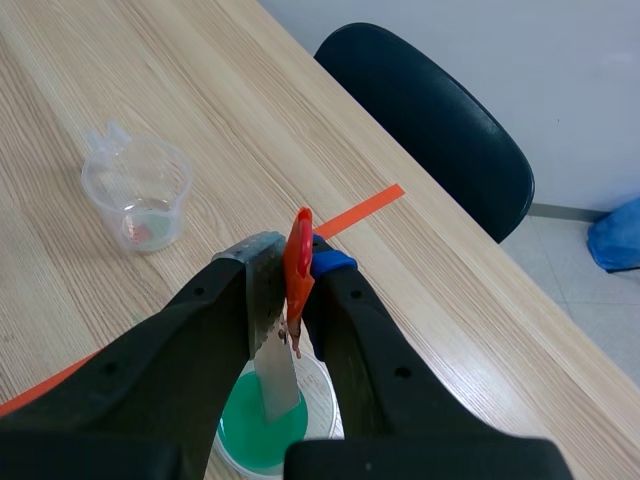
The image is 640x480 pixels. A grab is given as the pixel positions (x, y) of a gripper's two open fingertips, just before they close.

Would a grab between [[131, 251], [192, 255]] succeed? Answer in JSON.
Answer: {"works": false, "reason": "misses"}

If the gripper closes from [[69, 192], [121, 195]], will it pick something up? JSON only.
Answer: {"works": true}

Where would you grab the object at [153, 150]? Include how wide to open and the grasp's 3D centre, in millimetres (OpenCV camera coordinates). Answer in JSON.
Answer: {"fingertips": [[163, 181], [199, 177]], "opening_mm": 36, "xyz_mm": [-149, -61, 403]}

